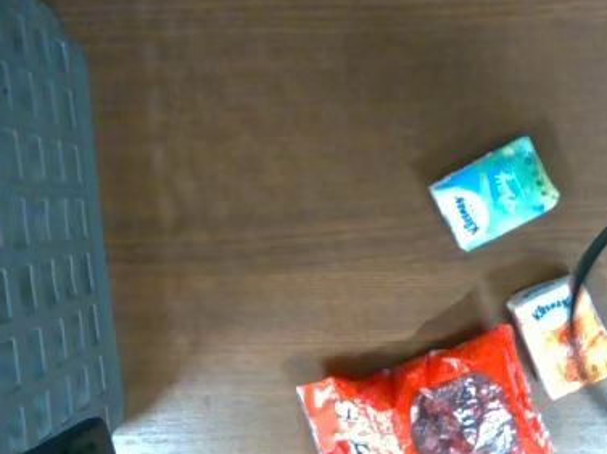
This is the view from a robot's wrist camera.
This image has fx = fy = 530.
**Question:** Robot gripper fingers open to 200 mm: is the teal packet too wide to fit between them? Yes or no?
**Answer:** no

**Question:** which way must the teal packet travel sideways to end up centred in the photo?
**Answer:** left

